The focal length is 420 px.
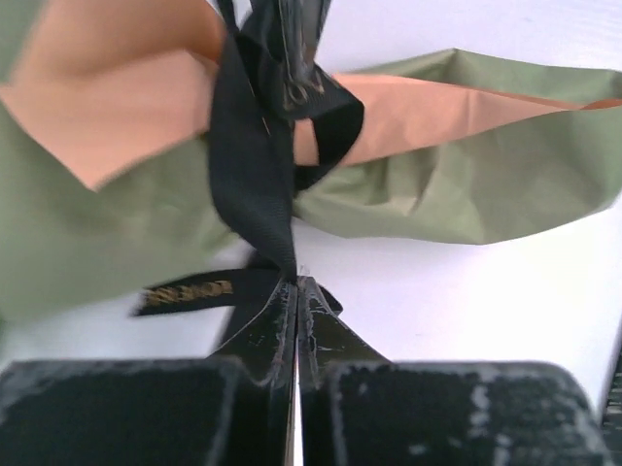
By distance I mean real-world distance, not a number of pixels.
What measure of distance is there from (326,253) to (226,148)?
0.145 m

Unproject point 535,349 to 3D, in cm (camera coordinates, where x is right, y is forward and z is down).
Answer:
(14.3, 26.7, 7.5)

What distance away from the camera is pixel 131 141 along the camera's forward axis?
0.181m

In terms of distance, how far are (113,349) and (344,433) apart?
0.309 metres

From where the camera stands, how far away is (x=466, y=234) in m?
0.217

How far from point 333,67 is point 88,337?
25.7 cm

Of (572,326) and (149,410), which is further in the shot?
(572,326)

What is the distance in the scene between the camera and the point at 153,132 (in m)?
0.183

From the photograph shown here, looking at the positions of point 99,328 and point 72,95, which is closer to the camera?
point 72,95

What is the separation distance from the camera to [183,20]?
19.6 cm

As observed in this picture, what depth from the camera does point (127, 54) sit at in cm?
20.1

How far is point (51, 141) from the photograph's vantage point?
7.05 inches

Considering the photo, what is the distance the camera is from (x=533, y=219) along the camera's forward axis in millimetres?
206

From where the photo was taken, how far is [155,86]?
0.627 feet

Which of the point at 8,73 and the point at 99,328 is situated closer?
the point at 8,73

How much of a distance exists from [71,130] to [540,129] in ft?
0.654

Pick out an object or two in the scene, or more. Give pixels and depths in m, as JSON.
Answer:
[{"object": "black ribbon", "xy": [253, 184], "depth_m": 0.147}]

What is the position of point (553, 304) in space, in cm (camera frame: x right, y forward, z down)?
(15.4, 26.7, 4.5)
